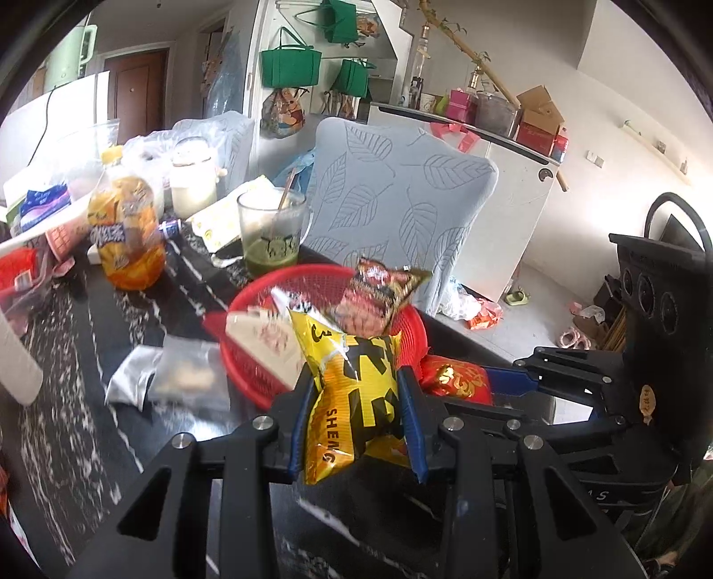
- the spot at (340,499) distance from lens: 17.0 centimeters.
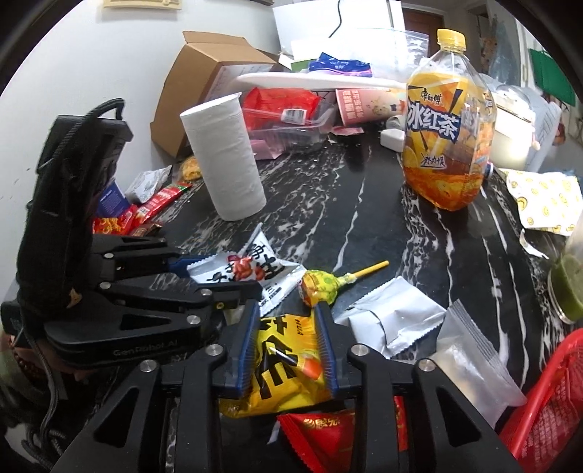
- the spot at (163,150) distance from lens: 42.2 centimeters.
